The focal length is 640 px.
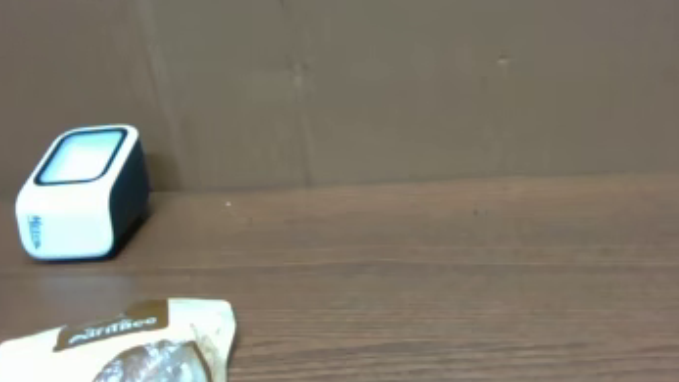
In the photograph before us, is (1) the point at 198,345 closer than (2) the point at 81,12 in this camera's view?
Yes

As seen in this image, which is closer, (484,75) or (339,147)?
(484,75)

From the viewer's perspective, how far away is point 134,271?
537 mm

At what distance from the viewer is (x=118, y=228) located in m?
0.567

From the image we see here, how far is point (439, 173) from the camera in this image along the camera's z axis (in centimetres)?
62.8

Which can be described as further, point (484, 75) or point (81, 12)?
point (81, 12)

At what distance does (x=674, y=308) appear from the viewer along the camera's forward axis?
0.399m

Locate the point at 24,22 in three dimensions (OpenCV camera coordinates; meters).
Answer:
(-0.322, -0.172, 0.650)

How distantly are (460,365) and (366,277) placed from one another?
0.123m

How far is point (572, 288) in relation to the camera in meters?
0.433

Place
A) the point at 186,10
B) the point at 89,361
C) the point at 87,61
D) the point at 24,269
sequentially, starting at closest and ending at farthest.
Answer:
1. the point at 89,361
2. the point at 24,269
3. the point at 186,10
4. the point at 87,61

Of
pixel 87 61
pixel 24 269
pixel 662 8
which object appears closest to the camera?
pixel 662 8

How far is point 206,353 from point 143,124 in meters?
0.354

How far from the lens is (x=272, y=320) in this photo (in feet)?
1.463

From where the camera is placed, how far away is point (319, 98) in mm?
620

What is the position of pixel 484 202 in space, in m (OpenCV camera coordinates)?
(0.130, 0.011, 0.570)

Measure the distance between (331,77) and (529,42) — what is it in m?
0.182

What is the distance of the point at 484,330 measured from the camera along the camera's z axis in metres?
0.404

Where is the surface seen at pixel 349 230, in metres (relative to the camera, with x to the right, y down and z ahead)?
(0.009, 0.034, 0.555)

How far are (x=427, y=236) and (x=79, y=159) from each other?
1.067 ft

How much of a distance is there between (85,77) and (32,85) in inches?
2.63

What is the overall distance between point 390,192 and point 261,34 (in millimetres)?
195

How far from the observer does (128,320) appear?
1.311 feet
